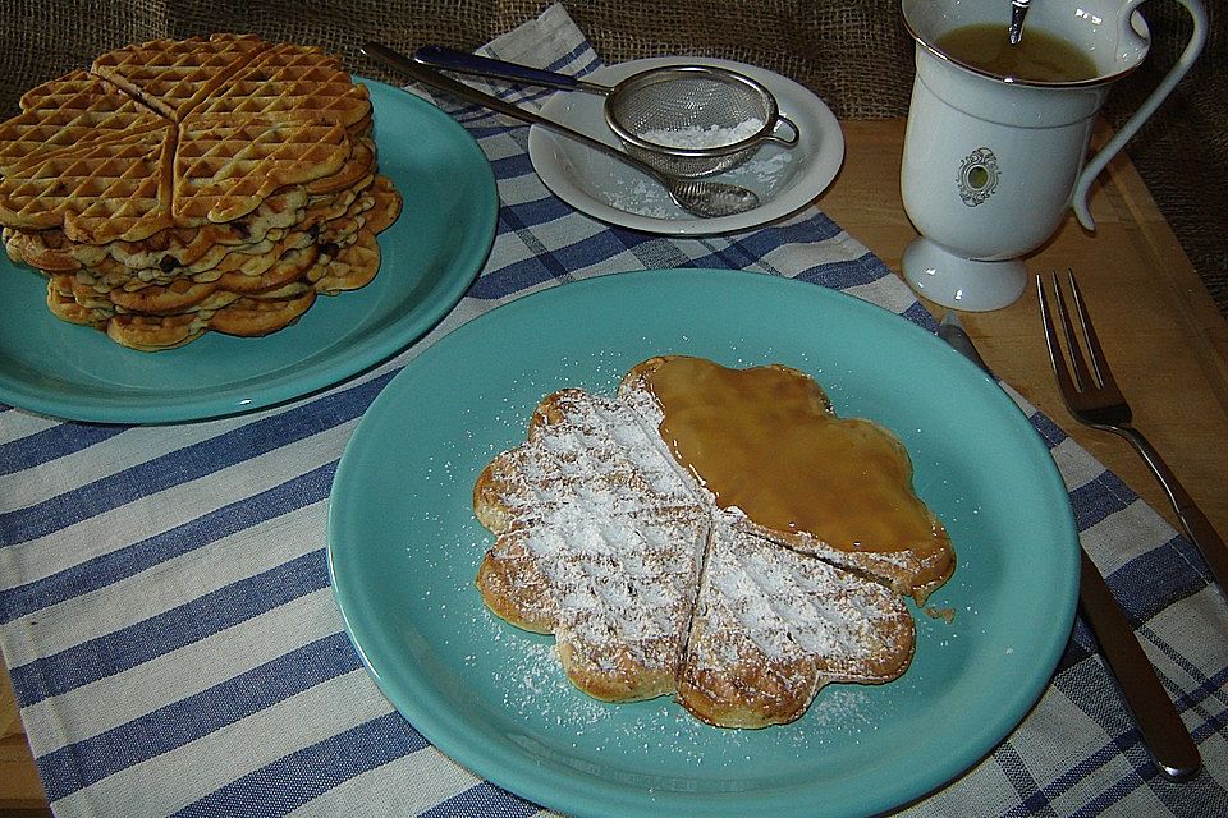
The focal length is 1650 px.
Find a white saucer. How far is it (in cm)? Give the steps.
Pixel: (649, 197)
Endpoints: (531, 159), (843, 156)
Apparent span = sqrt((843 - 531)^2 + (159 - 156)^2) = 312 px
Physical span: about 13.9 cm
Distance from the camera = focal length * physical span / apparent span = 1650 * 13.9 / 312 = 73.5 cm
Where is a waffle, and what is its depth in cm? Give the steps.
Pixel: (669, 573)
Endpoints: (485, 469), (888, 680)
Apparent span = sqrt((888 - 485)^2 + (680 - 469)^2) = 455 px
Physical span: about 15.4 cm
Distance from the camera = focal length * physical span / apparent span = 1650 * 15.4 / 455 = 55.8 cm
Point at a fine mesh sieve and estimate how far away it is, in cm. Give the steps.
Pixel: (695, 119)
Endpoints: (605, 114), (795, 127)
Apparent span = sqrt((795 - 605)^2 + (127 - 114)^2) = 190 px
Physical span: about 8.8 cm
Distance from the camera = focal length * physical span / apparent span = 1650 * 8.8 / 190 = 76.4 cm
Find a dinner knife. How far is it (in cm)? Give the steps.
Pixel: (1114, 637)
Endpoints: (949, 311), (1187, 775)
Apparent span = sqrt((1187 - 949)^2 + (775 - 311)^2) = 521 px
Physical span: about 17.6 cm
Distance from the camera = focal length * physical span / apparent span = 1650 * 17.6 / 521 = 55.7 cm
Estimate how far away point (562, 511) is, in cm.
57.5
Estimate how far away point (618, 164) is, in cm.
74.6
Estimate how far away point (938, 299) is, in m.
0.686
